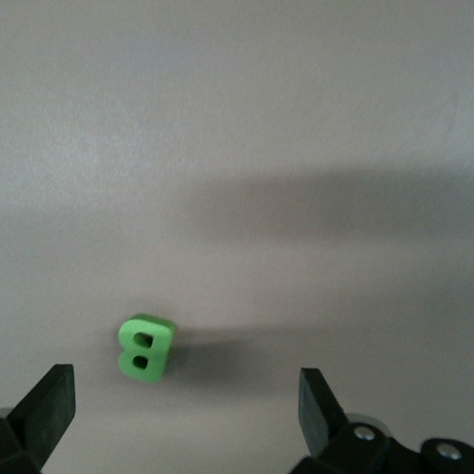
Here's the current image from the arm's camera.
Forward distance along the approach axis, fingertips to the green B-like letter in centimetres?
3.2 centimetres.
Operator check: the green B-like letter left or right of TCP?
Left.
